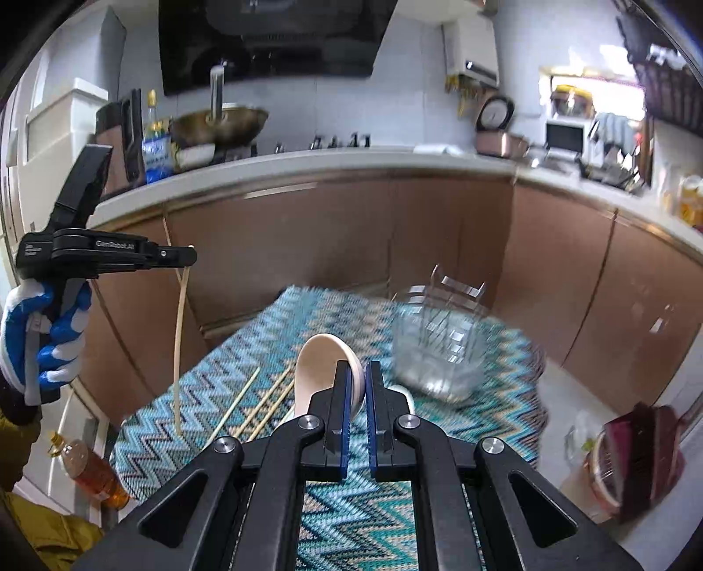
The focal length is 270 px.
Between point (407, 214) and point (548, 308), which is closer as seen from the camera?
point (407, 214)

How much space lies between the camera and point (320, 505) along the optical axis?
0.245m

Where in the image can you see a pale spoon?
(318,365)

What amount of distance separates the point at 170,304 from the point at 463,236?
0.934 meters

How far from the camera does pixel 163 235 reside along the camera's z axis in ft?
1.594

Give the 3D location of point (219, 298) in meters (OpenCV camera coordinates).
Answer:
(-0.351, -0.004, 0.624)

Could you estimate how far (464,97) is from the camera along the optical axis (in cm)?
114.6

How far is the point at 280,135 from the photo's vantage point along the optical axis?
3.162 feet

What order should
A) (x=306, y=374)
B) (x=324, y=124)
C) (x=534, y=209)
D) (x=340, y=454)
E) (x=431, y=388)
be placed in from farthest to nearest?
(x=324, y=124)
(x=534, y=209)
(x=431, y=388)
(x=306, y=374)
(x=340, y=454)

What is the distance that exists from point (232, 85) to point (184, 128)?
0.468 metres

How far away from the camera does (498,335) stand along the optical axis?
0.494m

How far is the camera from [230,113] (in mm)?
535

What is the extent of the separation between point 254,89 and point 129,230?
31.86 inches

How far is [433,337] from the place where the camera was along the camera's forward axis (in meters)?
0.381

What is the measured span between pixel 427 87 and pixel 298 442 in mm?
1592

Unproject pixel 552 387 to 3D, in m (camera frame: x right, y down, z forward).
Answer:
(0.808, 0.362, 0.867)

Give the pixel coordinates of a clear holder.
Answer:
(435, 346)

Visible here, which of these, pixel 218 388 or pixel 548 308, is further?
pixel 548 308

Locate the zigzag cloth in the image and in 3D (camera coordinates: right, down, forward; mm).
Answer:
(247, 346), at (-220, 94, 503)

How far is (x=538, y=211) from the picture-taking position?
82.2 centimetres
